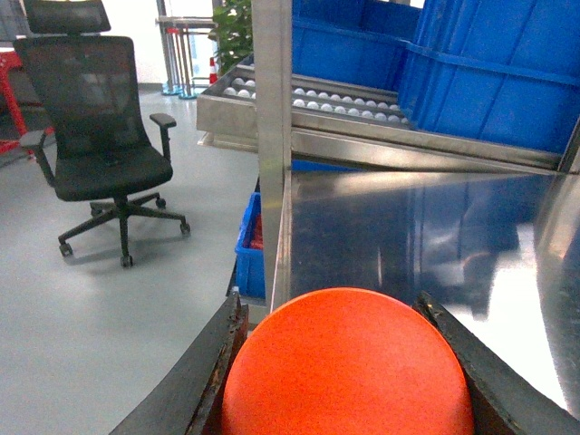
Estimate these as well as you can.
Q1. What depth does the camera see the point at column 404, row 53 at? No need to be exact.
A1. 1140 millimetres

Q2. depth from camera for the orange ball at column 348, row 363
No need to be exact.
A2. 65 millimetres

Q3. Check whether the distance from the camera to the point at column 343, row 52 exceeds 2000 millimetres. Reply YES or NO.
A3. NO

